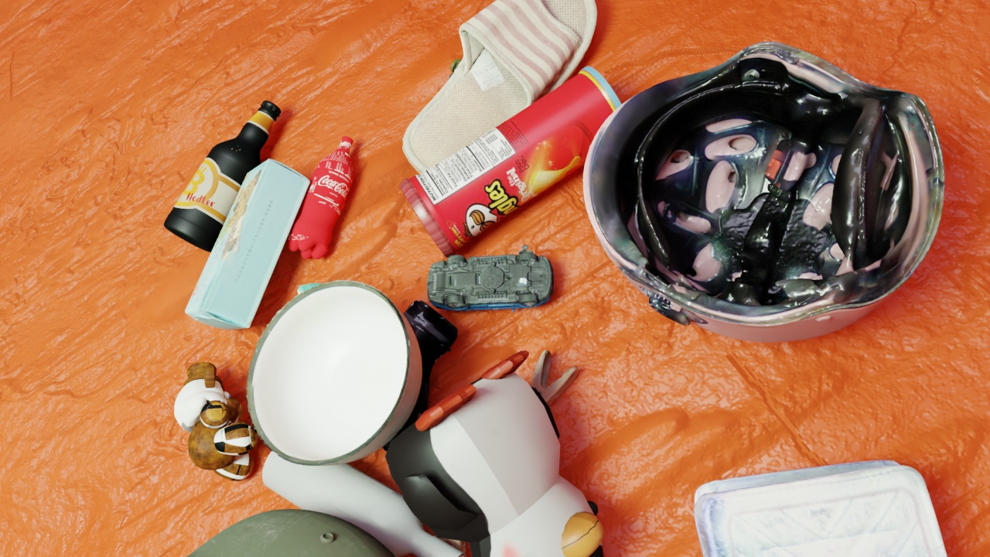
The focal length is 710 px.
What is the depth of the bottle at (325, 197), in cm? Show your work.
Edges: (347, 136), (303, 258)
Physical size ≈ 13.8 cm
Size in pixels = √((347 - 303)² + (258 - 136)²) = 130 px
Distance = focal length × physical size / size in pixels = 710 × 13.8 / 130 = 75.4 cm
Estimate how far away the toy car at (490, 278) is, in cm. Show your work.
Edges: (426, 287), (552, 274)
Physical size ≈ 11.9 cm
Size in pixels = √((552 - 426)² + (287 - 274)²) = 127 px
Distance = focal length × physical size / size in pixels = 710 × 11.9 / 127 = 66.5 cm
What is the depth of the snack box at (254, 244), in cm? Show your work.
Edges: (284, 164), (213, 326)
Physical size ≈ 18.2 cm
Size in pixels = √((284 - 213)² + (326 - 164)²) = 177 px
Distance = focal length × physical size / size in pixels = 710 × 18.2 / 177 = 73.0 cm
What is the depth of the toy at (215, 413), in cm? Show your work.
Edges: (187, 369), (246, 478)
Physical size ≈ 11.8 cm
Size in pixels = √((246 - 187)² + (478 - 369)²) = 124 px
Distance = focal length × physical size / size in pixels = 710 × 11.8 / 124 = 67.6 cm
